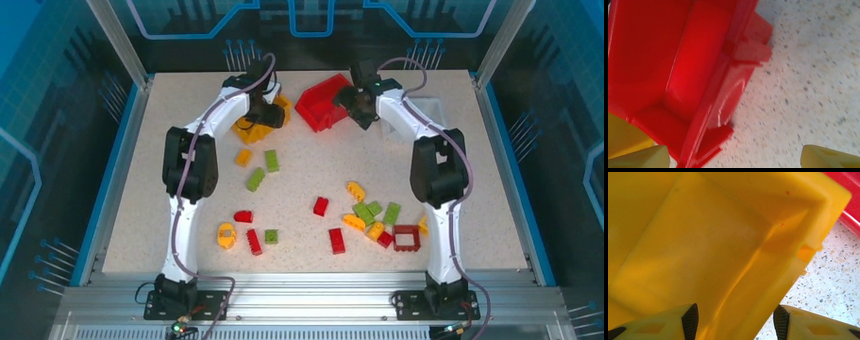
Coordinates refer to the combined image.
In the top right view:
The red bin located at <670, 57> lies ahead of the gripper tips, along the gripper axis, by 13 centimetres.
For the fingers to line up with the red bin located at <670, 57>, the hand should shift 8 centimetres left.
